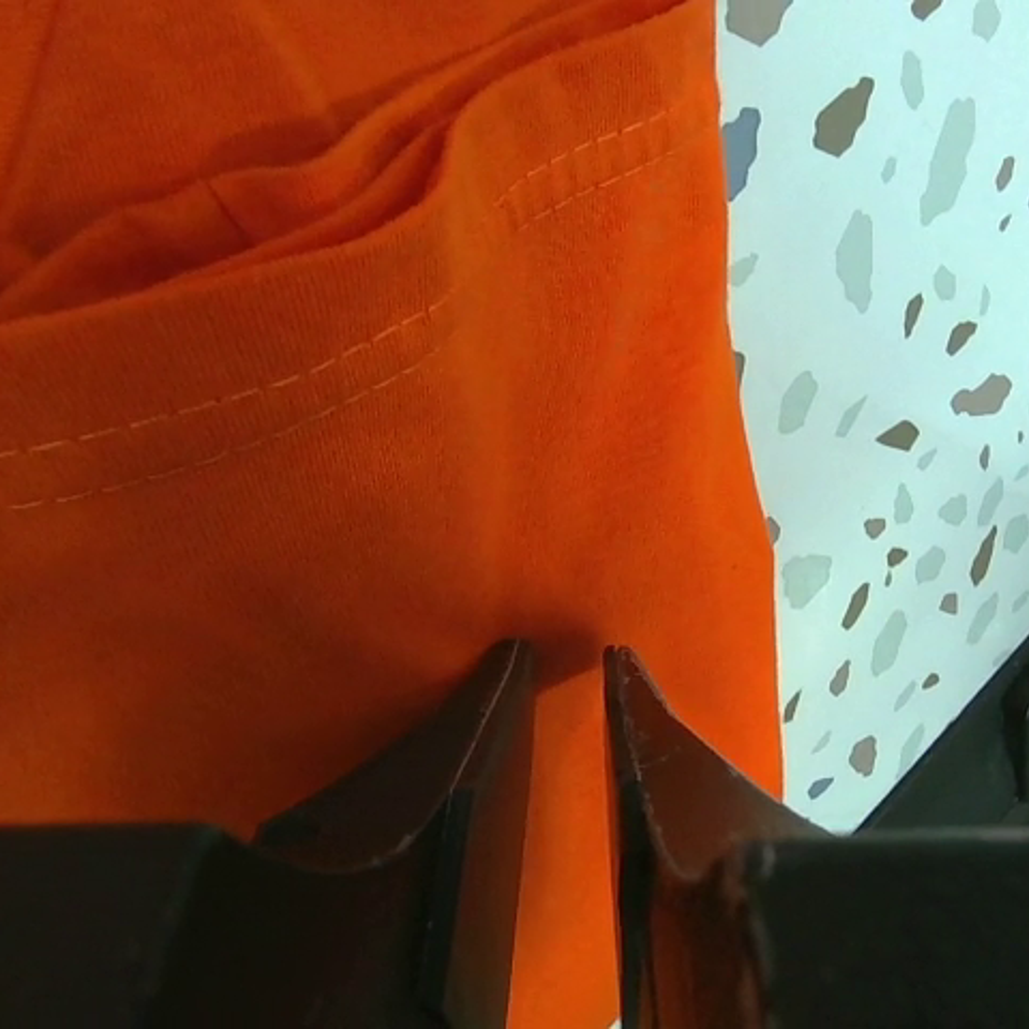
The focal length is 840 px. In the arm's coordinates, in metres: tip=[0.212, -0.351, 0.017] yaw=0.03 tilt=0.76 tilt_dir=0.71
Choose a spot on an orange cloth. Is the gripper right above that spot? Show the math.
Orange cloth: pixel (324, 384)
Where the gripper would land: (565, 659)
Offset right in the picture ≈ -0.042 m
Offset up in the picture ≈ 0.058 m
Picture right, in the arm's axes = (cos(yaw), sin(yaw)) = (cos(0.03), sin(0.03)) = (1.000, 0.030)
Picture up, in the arm's axes = (-sin(yaw), cos(yaw)) = (-0.030, 1.000)
Move = offset right * picture right + offset up * picture up = -0.042 * (1.000, 0.030) + 0.058 * (-0.030, 1.000) = (-0.044, 0.057) m
Goal = tip + move = (0.212, -0.351) + (-0.044, 0.057) = (0.168, -0.294) m
Distance to move = sqrt((-0.044)^2 + 0.057^2) = 0.072 m
Lined up (within 0.02 m)? 0.072 >= 0.02, so no
